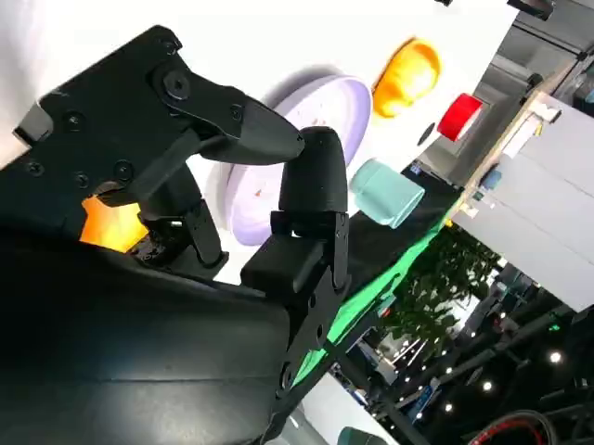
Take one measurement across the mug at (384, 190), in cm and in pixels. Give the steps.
Actual size ≈ 8.3 cm
Opposite edges: (367, 215), (398, 172)
Size in pixels = √((398 − 367)² + (215 − 172)²) = 53 px
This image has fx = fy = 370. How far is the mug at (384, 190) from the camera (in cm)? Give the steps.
Depth = focal length × actual size ÷ size in pixels = 370 × 8.3 ÷ 53 = 57.9 cm
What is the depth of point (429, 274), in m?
4.074
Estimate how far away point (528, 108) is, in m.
1.744
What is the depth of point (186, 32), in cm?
19.0
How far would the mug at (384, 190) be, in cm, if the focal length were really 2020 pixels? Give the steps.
Depth = focal length × actual size ÷ size in pixels = 2020 × 8.3 ÷ 53 = 316.3 cm
